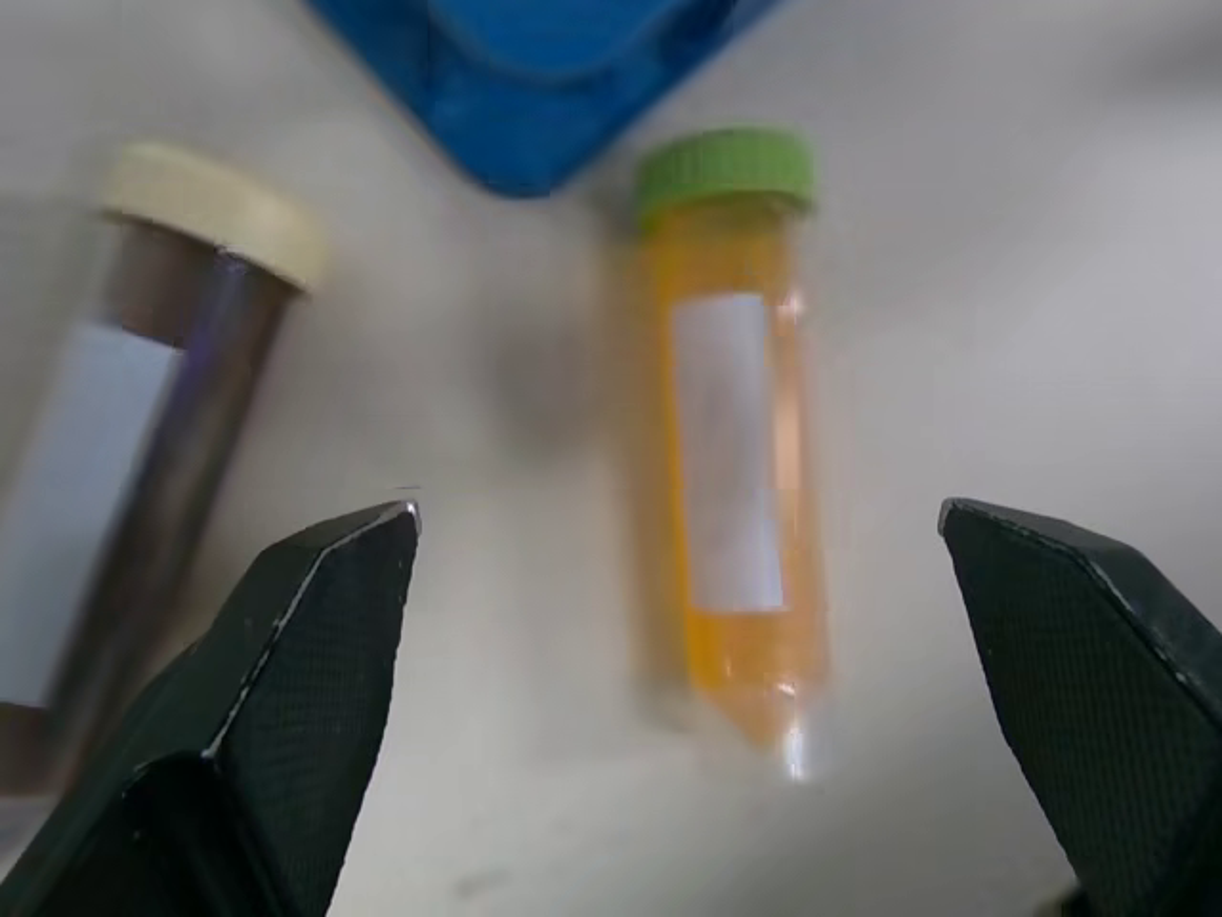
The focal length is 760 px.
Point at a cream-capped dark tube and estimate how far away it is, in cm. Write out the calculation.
Location: (214, 253)
Opposite edges: (52, 744), (232, 168)
Span in pixels = sqrt((232 - 52)**2 + (744 - 168)**2) = 603 px
Actual span ~ 9.8 cm
Distance from the camera = focal length * actual span / span in pixels = 760 * 9.8 / 603 = 12.4 cm
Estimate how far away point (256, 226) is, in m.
0.128
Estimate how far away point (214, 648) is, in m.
0.063
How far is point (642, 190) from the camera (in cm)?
14.2
